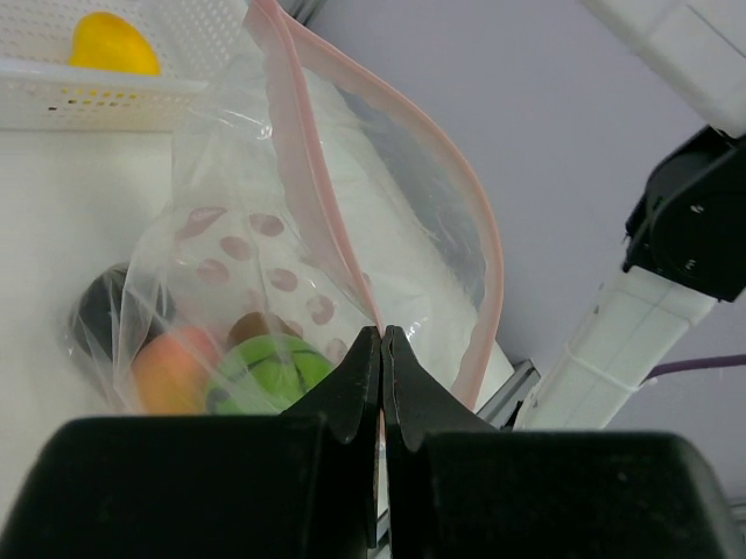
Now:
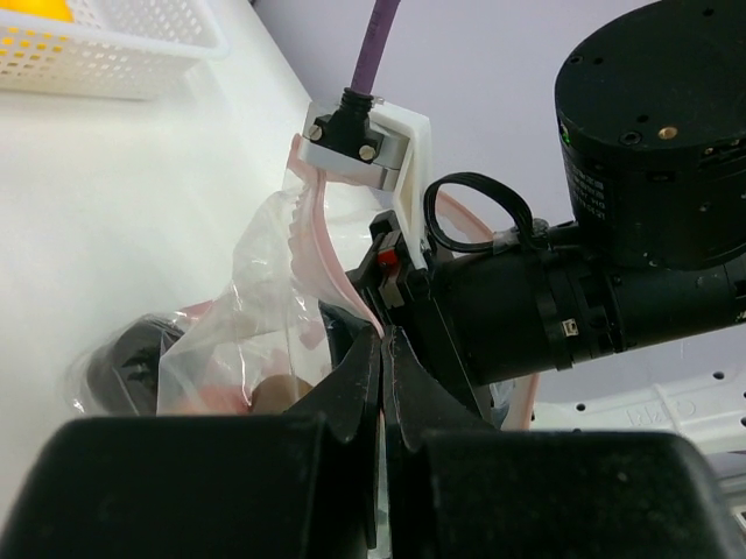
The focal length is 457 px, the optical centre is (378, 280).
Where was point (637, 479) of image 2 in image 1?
on the gripper
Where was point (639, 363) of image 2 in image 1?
[676, 383]
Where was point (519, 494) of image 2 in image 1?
on the gripper
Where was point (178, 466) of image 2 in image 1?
on the gripper
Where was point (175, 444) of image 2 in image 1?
on the gripper
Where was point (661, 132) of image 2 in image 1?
moved
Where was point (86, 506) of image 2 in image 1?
on the gripper
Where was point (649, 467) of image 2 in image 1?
on the gripper
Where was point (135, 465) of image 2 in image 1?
on the gripper
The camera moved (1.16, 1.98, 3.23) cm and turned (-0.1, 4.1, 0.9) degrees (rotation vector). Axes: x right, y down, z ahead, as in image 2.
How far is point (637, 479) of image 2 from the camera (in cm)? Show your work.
Same point in image 1: it moves with the camera, so can't triangulate
Estimated depth ≈ 3.1 cm
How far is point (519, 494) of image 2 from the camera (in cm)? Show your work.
Same point in image 1: it moves with the camera, so can't triangulate
Estimated depth ≈ 3.1 cm
